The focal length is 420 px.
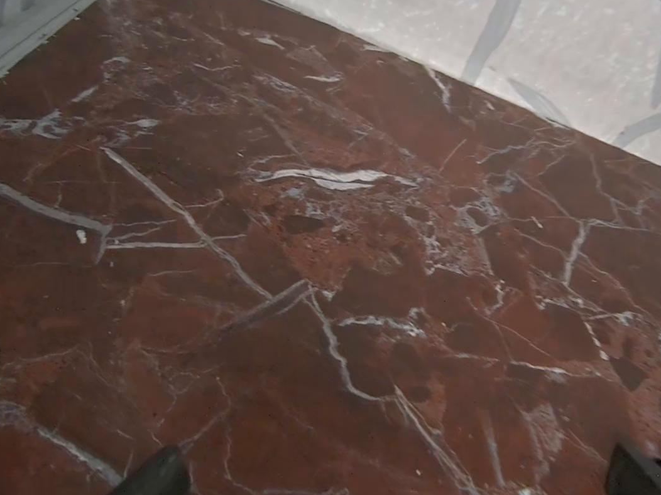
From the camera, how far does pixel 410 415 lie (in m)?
0.24

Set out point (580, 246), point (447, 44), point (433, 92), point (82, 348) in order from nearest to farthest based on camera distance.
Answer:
1. point (82, 348)
2. point (580, 246)
3. point (433, 92)
4. point (447, 44)

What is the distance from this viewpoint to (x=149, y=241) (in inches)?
10.34

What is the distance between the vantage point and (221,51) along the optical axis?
36.6cm

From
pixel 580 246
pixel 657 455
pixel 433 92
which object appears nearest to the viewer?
pixel 657 455

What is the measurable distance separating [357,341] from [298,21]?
0.31m

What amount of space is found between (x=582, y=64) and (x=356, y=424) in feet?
1.39

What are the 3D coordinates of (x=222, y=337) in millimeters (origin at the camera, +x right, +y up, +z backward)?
(-55, -45, -241)

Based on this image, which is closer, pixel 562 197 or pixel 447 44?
pixel 562 197

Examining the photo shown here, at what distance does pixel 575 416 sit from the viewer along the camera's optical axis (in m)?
0.26

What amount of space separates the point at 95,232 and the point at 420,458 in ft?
0.70

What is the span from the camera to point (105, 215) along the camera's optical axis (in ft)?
0.87

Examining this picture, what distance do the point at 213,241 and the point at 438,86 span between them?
27.6cm

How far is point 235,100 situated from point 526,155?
27.1 cm

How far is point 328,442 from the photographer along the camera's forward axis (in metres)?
0.22

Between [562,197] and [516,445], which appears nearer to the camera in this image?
[516,445]

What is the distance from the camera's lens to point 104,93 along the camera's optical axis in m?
0.31

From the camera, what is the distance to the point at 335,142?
340mm

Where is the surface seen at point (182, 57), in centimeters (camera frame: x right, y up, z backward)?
(-11.3, 14.1, -35.2)

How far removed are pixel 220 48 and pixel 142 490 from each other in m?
0.35

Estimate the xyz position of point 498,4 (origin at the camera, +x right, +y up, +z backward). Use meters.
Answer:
(0.172, 0.233, -0.401)

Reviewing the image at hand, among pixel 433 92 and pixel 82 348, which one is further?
pixel 433 92

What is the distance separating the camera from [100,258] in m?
0.25
